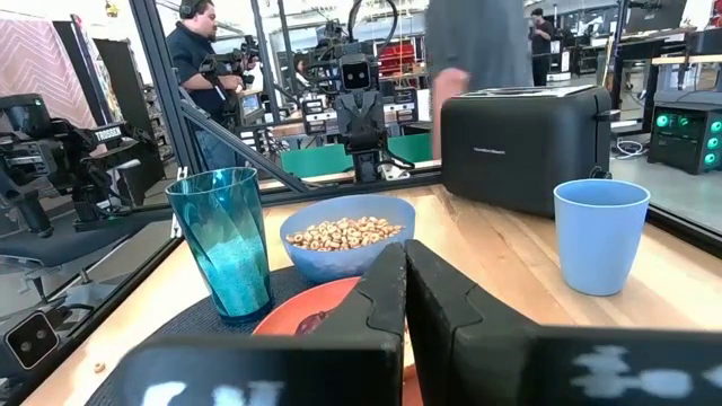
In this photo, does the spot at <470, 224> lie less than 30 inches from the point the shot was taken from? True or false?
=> true
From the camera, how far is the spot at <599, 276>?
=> around 14.0 inches
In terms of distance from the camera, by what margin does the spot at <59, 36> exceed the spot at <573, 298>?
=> around 104.7 inches
